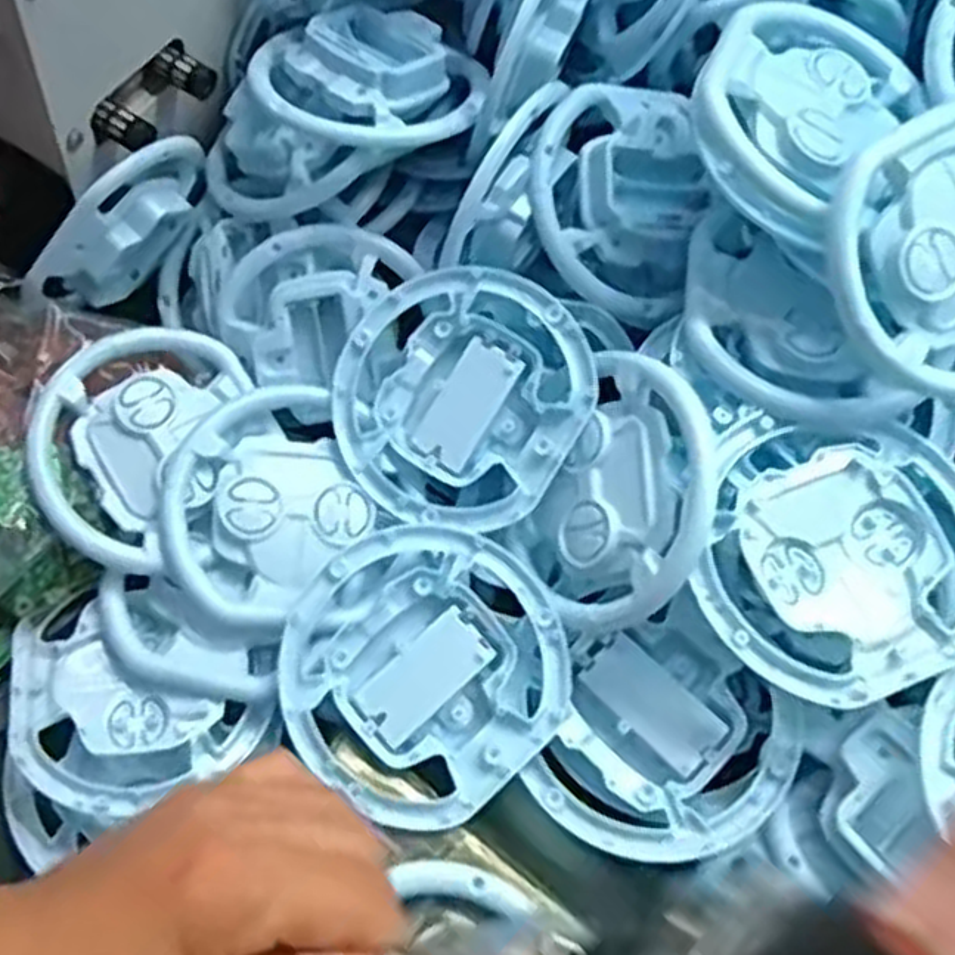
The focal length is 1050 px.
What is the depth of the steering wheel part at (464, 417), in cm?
42.8
